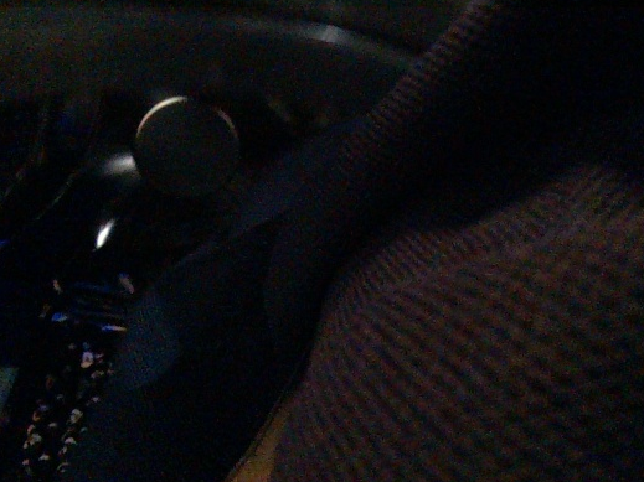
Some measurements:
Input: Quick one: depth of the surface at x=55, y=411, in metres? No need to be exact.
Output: Looks like 0.40m.
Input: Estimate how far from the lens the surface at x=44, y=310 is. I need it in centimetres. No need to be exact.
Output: I'd estimate 48cm.
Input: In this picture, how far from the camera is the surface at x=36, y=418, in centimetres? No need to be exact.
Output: Roughly 39cm.
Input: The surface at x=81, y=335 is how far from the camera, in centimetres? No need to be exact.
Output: Approximately 47cm.
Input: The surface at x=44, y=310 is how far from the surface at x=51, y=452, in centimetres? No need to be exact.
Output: Around 16cm, point to point.
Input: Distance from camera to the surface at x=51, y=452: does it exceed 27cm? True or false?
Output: True
